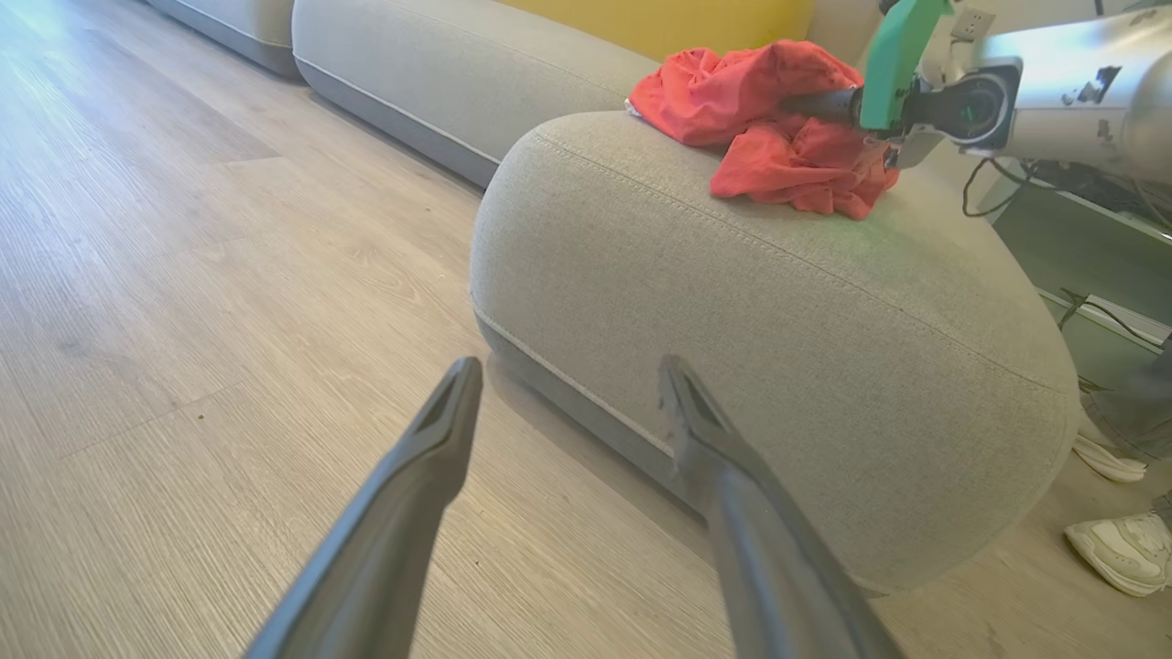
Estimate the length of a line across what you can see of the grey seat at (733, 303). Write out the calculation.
Actual size ≈ 55.7 cm
Opposite edges: (488, 188), (1065, 460)
Apparent size = √((1065 - 488)² + (460 - 188)²) = 638 px
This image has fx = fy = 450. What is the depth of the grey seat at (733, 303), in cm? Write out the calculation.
Depth = focal length · actual size / apparent size = 450 · 55.7 / 638 = 39.3 cm
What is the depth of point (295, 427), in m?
0.494
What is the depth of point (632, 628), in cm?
42.3
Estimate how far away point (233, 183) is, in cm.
87.5
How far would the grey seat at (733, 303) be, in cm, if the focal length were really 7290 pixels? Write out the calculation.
Depth = focal length · actual size / apparent size = 7290 · 55.7 / 638 = 636.4 cm
